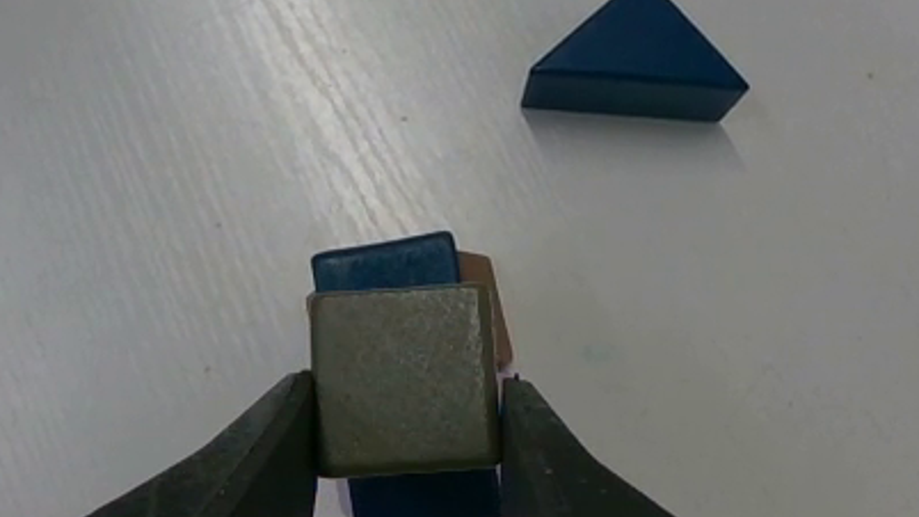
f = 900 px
Operator: To set a sponge in the opposite half of the image from the dark blue block seen at (638,60), should the robot put it in the right or left half?
(1) left
(2) right
Robot: 1
Operator: If I tell someone to run a cable straight from the camera to one object, which needs less cable, the grey block seen at (401,358) or the dark blue block seen at (638,60)?
(1) the grey block
(2) the dark blue block
Robot: 1
Operator: In standard pixel coordinates, does the grey block seen at (401,358) have a smaller x-coordinate than the dark blue block seen at (638,60)?
(1) no
(2) yes
Robot: 2
Operator: Would a line sliding down from the top of the photo reach the dark blue block seen at (638,60) before the grey block seen at (401,358)?
(1) yes
(2) no
Robot: 1
